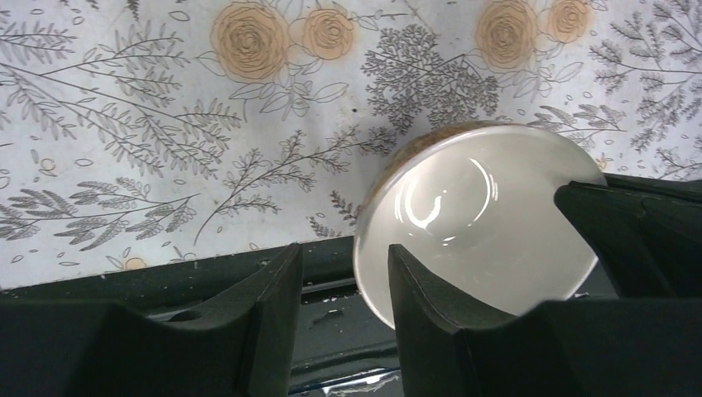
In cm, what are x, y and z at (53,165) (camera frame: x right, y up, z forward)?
(-15.3, 1.9, 18.0)

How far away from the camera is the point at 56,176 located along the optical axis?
18.1 cm

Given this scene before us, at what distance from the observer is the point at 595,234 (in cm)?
15.2

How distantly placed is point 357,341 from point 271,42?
186 mm

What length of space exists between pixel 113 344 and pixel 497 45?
9.12 inches

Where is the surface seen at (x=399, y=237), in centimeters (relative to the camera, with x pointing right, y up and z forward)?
(2.5, -1.9, 19.4)

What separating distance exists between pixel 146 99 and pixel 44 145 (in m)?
0.055

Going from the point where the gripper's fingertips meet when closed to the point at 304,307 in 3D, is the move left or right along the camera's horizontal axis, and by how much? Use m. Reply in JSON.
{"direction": "left", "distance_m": 0.028}

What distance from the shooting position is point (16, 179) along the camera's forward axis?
0.178m

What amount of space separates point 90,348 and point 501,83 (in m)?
0.231

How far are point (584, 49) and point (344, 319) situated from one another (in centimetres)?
22.7

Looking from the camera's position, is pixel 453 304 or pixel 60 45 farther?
pixel 60 45

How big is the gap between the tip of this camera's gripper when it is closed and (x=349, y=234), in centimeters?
6.7

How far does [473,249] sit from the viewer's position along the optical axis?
0.198m

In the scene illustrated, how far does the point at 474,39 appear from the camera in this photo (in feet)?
0.675

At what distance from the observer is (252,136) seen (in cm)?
19.5

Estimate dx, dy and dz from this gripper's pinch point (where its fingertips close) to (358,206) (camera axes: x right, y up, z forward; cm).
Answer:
(0.5, 1.6, 6.4)

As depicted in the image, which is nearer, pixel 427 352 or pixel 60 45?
pixel 427 352

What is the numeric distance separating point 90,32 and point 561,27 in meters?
0.259

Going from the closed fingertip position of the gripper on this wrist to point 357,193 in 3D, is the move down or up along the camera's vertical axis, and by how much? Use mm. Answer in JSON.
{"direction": "up", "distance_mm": 24}

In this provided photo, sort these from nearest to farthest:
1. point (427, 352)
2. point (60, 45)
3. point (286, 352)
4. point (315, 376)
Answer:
point (427, 352), point (286, 352), point (60, 45), point (315, 376)

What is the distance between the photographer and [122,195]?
189mm

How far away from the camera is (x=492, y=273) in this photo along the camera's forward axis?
0.190 metres

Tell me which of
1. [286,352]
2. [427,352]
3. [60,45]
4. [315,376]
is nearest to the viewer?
[427,352]

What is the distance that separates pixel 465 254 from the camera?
20.0 cm

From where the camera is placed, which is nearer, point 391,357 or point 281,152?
point 281,152

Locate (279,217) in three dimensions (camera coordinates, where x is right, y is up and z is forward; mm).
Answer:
(-42, -9, 206)
